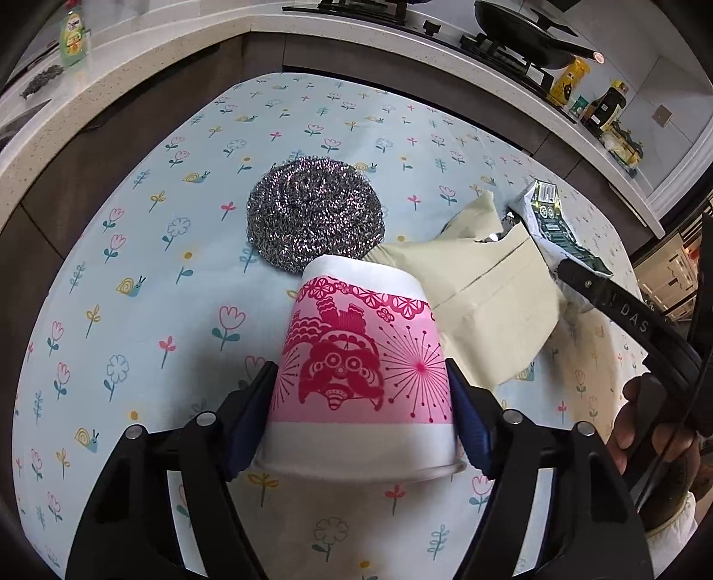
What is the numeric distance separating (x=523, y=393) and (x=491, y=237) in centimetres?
10.2

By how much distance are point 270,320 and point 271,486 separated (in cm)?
8.4

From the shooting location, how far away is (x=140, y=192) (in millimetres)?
155

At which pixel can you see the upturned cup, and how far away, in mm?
[361, 379], 83 mm

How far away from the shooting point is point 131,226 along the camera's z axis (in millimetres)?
141

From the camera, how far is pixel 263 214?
0.135 m

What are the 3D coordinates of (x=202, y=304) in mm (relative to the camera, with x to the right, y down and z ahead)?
(-84, 7, 131)

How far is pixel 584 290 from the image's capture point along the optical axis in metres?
0.147

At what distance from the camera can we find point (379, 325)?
9.7 cm

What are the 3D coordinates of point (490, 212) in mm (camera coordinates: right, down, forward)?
(88, -51, 161)

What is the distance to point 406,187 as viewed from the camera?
8.16 inches

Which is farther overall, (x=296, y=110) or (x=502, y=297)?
(x=296, y=110)

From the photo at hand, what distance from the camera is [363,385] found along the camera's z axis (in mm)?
82

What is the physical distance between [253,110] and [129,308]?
0.755ft

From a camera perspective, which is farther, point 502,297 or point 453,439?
point 502,297

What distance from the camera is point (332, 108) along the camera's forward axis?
0.831 ft

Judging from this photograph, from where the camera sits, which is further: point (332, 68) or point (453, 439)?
point (332, 68)

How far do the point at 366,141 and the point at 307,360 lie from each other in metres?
0.217
